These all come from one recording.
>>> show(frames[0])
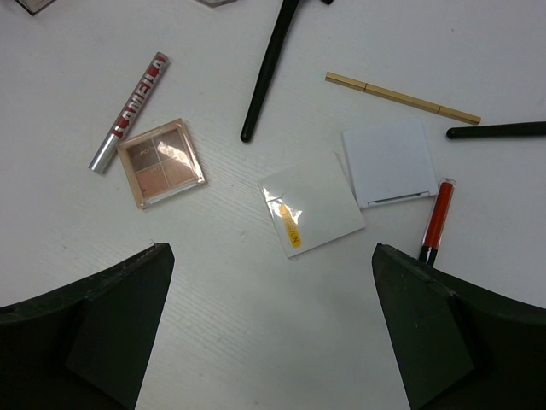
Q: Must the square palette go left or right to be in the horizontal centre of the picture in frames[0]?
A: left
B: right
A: B
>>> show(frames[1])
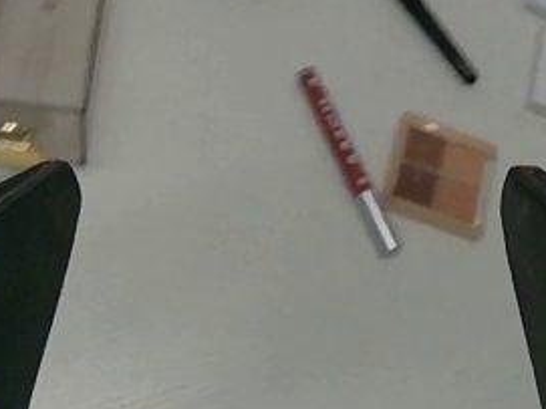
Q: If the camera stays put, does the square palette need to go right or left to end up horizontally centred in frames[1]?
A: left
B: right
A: A
